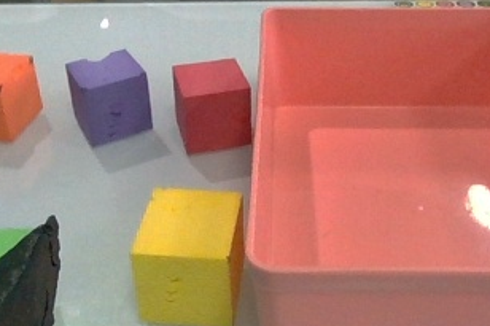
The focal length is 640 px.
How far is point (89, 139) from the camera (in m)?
0.583
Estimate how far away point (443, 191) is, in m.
0.516
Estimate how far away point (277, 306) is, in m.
0.324
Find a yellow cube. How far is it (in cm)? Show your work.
Pixel: (188, 245)
Edge pixels: (183, 324), (191, 189)
Size in the image = sqrt((191 - 183)**2 + (324 - 189)**2) = 135 px
Actual size ~ 8.5 cm
Distance = focal length * actual size / size in the image = 640 * 8.5 / 135 = 40.3 cm
